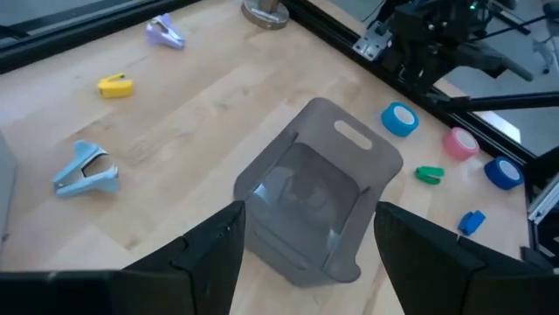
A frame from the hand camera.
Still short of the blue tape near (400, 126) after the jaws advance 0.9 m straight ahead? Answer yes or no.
no
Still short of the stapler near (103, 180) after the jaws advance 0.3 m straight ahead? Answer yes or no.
no
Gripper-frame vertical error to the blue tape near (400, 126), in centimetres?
Move 5.8 cm down.
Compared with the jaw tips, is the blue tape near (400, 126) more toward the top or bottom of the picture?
The blue tape near (400, 126) is nearer the top of the picture than the jaw tips.
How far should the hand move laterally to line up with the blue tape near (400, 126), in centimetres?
That's 19.7 cm right.
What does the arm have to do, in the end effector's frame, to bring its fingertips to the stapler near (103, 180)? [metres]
Move 0.184 m left, 0.056 m down and 0.152 m forward.
